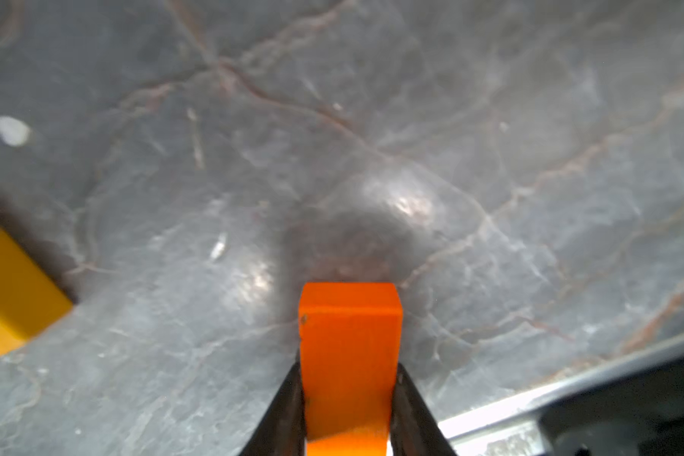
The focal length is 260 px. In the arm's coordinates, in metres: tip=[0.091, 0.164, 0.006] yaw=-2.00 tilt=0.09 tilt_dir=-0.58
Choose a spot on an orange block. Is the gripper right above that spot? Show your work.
Orange block: at (350, 335)
Where the gripper would land: (355, 374)
Offset right in the picture ~ -0.001 m
Offset up in the picture ~ 0.029 m
Picture right, in the arm's axes = (cos(yaw), sin(yaw)) = (cos(-2.00), sin(-2.00)) = (-0.416, -0.909)
Picture up, in the arm's axes = (-sin(yaw), cos(yaw)) = (0.909, -0.416)
Move = offset right * picture right + offset up * picture up = -0.001 * (-0.416, -0.909) + 0.029 * (0.909, -0.416) = (0.027, -0.011) m
Goal = tip + move = (0.091, 0.164) + (0.027, -0.011) = (0.118, 0.153) m
Distance to move = sqrt(0.027**2 + (-0.011)**2) = 0.029 m
Lined up (within 0.02 m)? 0.029 >= 0.02, so no
